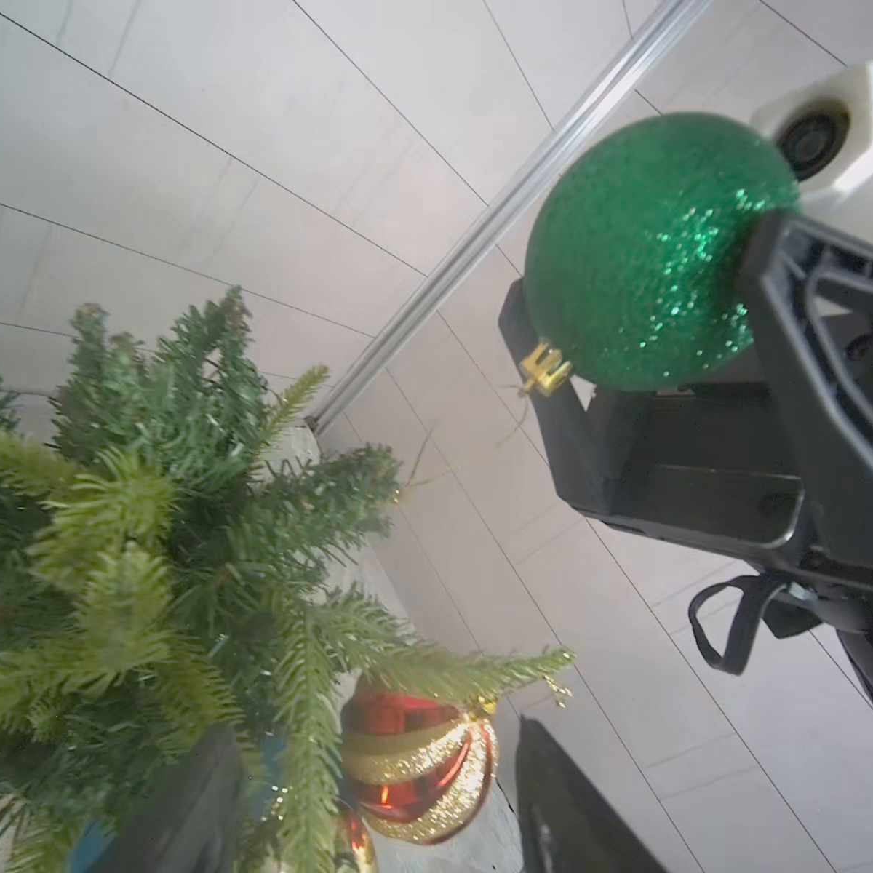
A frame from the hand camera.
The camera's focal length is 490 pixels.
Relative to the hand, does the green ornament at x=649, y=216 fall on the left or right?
Right, judging by the image.
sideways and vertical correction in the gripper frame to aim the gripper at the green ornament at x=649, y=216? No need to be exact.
It's 5 cm to the right and 8 cm up in the gripper's frame.
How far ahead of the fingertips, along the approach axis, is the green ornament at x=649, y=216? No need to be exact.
I'd say 4 cm.
